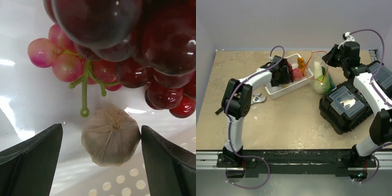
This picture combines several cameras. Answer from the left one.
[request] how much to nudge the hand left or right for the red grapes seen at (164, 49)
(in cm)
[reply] Right: 2 cm.
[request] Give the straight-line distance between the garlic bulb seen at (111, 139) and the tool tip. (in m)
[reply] Approximately 0.02 m.
